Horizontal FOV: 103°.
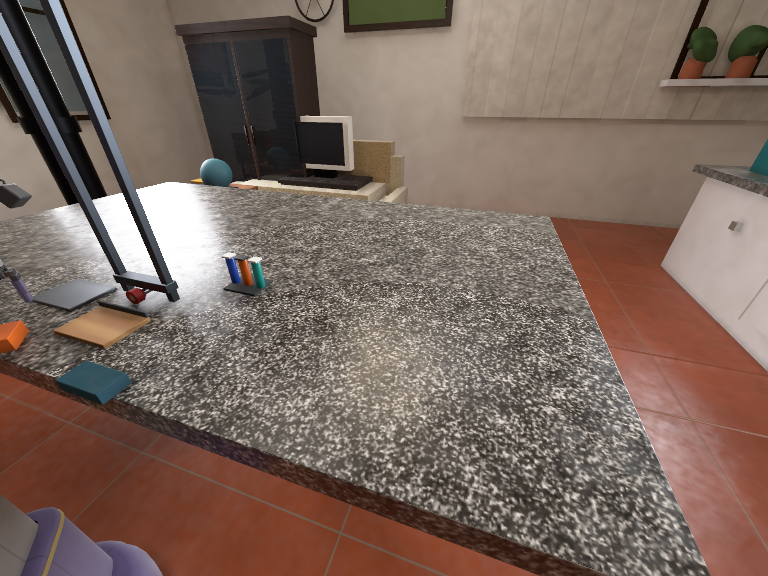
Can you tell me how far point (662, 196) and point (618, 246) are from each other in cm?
117.6

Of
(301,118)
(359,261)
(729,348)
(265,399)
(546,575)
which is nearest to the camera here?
(546,575)

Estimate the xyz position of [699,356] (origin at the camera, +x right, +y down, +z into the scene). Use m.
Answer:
(2.032, 0.441, 1.965)

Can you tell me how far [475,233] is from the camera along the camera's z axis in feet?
3.849

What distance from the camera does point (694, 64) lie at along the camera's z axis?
3.075 meters

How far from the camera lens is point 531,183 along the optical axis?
14.013ft

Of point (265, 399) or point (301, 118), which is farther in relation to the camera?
point (301, 118)

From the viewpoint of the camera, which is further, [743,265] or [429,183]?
[429,183]

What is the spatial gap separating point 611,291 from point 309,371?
116.91 inches

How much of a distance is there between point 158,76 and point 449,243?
5.962 meters

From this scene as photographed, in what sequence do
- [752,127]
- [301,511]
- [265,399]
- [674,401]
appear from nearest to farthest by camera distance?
[265,399], [301,511], [674,401], [752,127]

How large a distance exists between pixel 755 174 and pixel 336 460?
3608 mm

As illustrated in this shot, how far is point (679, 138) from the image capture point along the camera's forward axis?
3.573 metres

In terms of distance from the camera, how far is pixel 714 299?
92.12 inches

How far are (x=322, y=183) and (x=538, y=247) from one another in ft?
8.602

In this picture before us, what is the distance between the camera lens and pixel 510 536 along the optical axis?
0.350 meters

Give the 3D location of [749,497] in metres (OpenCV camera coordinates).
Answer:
(1.507, 0.864, 1.258)

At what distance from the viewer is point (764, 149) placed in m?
2.317

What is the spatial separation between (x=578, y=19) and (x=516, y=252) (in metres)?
3.957

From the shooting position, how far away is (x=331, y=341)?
0.636m

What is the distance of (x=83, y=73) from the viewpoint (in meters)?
0.509

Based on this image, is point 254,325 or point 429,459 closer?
point 429,459

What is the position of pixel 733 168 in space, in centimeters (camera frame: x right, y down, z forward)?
(289.3, -98.9, 252.5)
